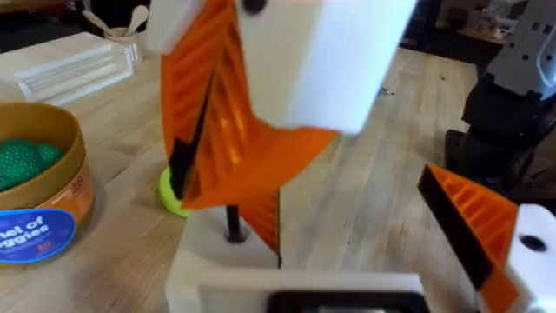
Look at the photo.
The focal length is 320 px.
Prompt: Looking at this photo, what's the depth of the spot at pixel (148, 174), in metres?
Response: 0.393 m

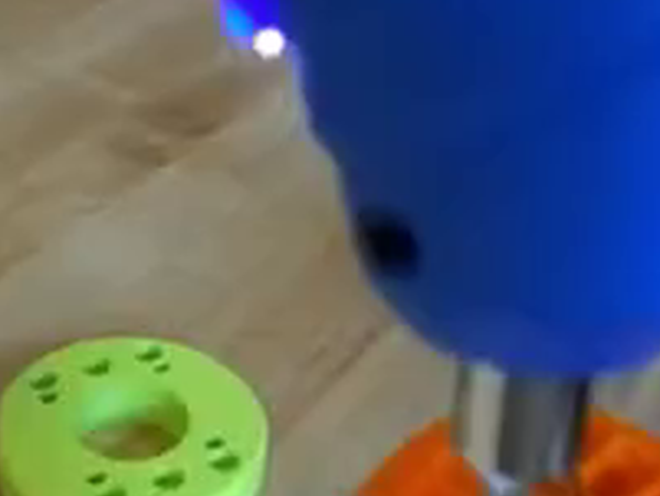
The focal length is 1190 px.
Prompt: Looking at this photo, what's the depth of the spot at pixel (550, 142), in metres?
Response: 0.083 m

